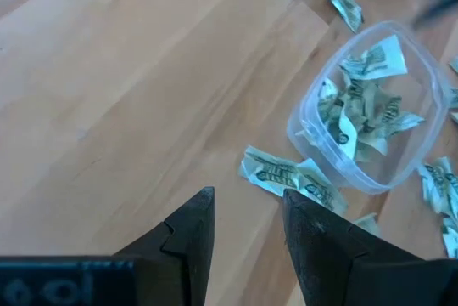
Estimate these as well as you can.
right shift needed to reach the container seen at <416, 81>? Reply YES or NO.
YES
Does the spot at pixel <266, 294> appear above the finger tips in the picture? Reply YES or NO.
NO.
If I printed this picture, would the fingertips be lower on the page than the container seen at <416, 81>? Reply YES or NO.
YES.
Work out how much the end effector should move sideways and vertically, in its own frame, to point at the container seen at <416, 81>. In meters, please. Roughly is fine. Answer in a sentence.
It's 0.20 meters right and 0.03 meters up in the gripper's frame.
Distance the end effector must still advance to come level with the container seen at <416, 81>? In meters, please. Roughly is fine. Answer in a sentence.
The forward distance from the fingertips along the tool axis to the container seen at <416, 81> is 0.21 meters.
